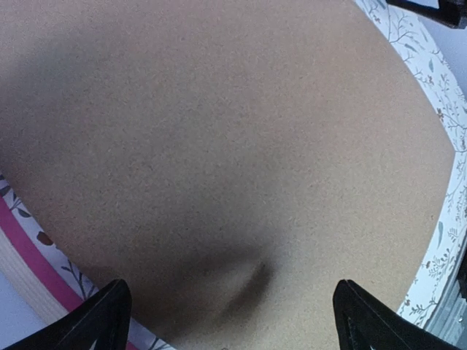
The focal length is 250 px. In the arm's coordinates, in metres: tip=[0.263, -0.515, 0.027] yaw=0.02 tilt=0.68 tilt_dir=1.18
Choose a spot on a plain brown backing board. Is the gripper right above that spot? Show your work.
Plain brown backing board: at (234, 157)
Spot straight below the gripper: (217, 282)
Error right in the image: about 0.009 m
Error up in the image: about 0.065 m
Image right, in the arm's axes = (cos(yaw), sin(yaw)) = (cos(0.02), sin(0.02)) = (1.000, 0.020)
Image up, in the arm's axes = (-sin(yaw), cos(yaw)) = (-0.020, 1.000)
Move = error right * image right + error up * image up = 0.009 * (1.000, 0.020) + 0.065 * (-0.020, 1.000) = (0.008, 0.065) m
Goal = tip + move = (0.263, -0.515) + (0.008, 0.065) = (0.271, -0.450) m
Length of the move = sqrt(0.008^2 + 0.065^2) = 0.065 m
Lined up (within 0.02 m)? 0.065 >= 0.02, so no
